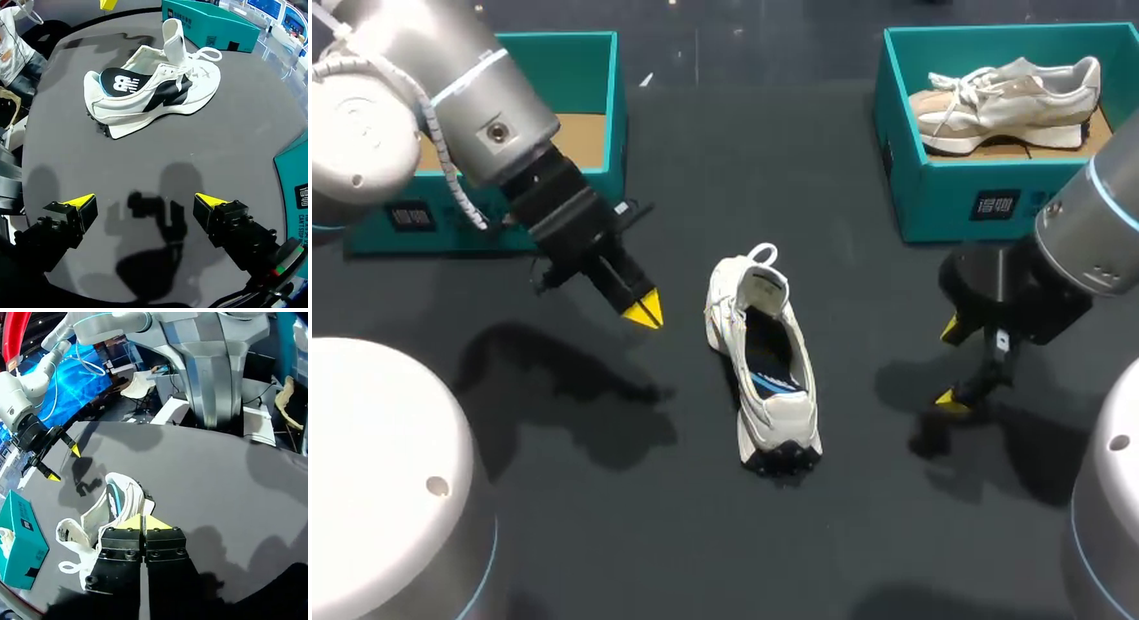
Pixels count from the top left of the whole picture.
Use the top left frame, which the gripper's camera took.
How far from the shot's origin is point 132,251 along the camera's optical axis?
18.9 cm

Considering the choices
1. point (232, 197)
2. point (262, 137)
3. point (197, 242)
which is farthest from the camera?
point (262, 137)

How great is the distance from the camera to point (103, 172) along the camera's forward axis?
233 millimetres

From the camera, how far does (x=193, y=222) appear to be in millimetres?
203

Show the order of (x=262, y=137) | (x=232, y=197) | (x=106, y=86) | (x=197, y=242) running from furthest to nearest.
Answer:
1. (x=262, y=137)
2. (x=232, y=197)
3. (x=197, y=242)
4. (x=106, y=86)

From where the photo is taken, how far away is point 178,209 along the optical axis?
0.21 meters

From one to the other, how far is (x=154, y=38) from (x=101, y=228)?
23.31 inches

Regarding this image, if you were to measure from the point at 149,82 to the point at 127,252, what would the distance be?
0.905ft

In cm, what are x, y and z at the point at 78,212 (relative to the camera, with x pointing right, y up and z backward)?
(-5.0, -4.1, -7.6)

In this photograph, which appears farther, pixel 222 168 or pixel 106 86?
pixel 222 168

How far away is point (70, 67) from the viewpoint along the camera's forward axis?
0.34 metres

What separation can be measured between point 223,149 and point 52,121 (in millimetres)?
403

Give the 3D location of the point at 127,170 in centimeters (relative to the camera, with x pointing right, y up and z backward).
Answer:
(-4.6, -2.9, -23.4)

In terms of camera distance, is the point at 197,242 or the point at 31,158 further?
the point at 31,158

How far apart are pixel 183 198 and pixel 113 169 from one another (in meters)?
0.13

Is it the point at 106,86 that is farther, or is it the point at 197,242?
the point at 197,242

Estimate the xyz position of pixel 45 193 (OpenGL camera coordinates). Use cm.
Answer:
(-23.6, -9.1, -21.9)

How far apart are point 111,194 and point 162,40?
1.674 ft

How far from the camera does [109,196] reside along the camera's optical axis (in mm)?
220

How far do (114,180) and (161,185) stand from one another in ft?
0.27

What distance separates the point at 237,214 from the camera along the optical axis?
0.07 metres

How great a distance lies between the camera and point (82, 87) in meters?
0.30

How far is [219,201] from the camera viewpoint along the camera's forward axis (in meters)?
0.09
